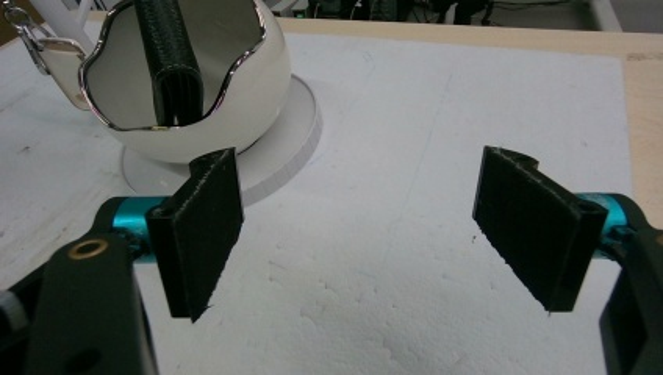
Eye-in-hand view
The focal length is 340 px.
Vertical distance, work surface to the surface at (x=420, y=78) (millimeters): 0
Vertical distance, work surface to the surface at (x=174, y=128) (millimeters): 70
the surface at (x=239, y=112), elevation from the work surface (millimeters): 62
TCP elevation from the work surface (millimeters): 88
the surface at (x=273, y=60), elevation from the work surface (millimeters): 76
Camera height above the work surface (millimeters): 178
